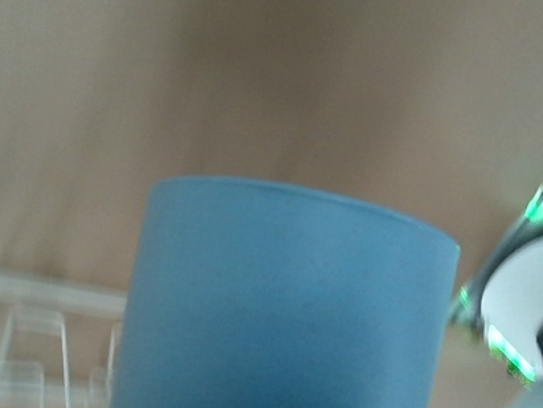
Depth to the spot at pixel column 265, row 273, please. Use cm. Roughly 9.2 cm from the viewpoint.
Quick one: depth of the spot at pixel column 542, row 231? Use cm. Somewhere near 56.7 cm.
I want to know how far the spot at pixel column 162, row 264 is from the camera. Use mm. 103 mm, roughly.
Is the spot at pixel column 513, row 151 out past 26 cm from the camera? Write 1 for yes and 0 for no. 1
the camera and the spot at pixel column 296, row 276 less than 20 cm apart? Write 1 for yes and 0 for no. 1
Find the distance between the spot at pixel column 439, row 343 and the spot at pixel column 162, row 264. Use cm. I'd say 6.3 cm.
